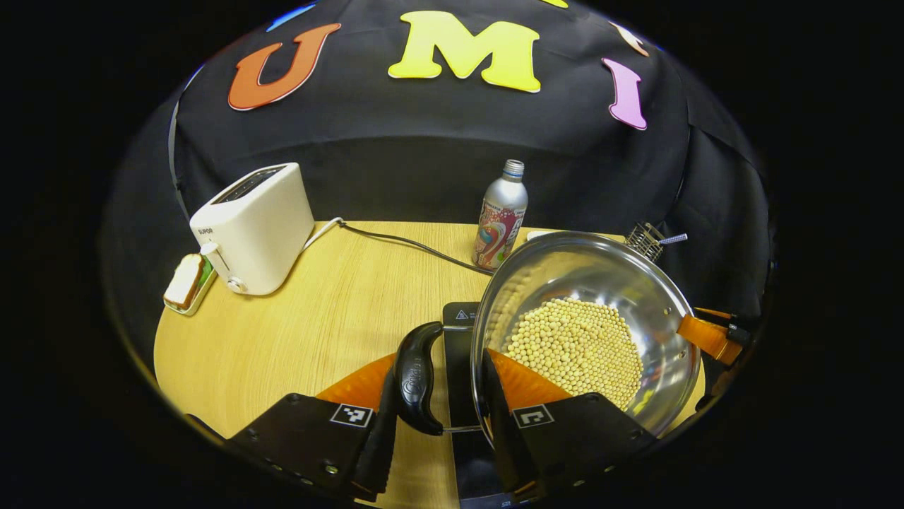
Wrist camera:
Side to side, the width of the metal bottle is about 5.7 cm.
From the viewpoint of this photo, the steel pot is 21.3 cm away.
The metal bottle has a depth from the camera of 27.5 cm.
The steel pot at column 600, row 276 and the metal bottle at column 500, row 215 are 14.8 cm apart.
